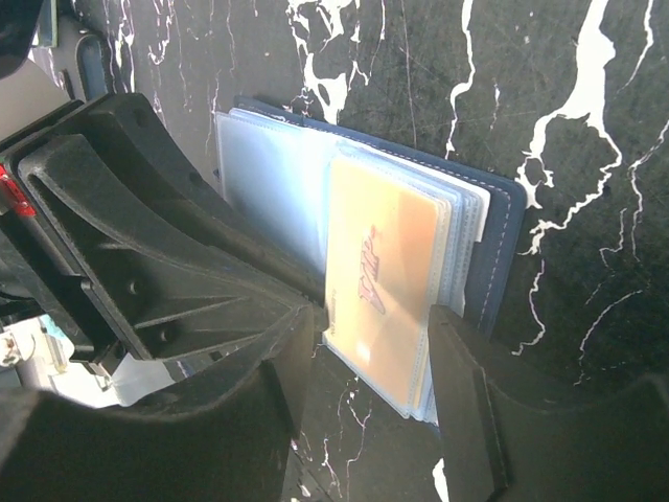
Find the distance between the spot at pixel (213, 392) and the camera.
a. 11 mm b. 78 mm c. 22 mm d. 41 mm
b.
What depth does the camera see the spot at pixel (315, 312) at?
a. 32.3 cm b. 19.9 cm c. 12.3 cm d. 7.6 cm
b.
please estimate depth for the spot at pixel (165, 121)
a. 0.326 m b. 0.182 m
a.
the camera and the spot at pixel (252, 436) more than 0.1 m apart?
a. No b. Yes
a.
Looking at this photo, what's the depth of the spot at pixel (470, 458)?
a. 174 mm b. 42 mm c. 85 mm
c.
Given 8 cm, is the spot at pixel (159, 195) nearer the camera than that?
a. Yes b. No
b.
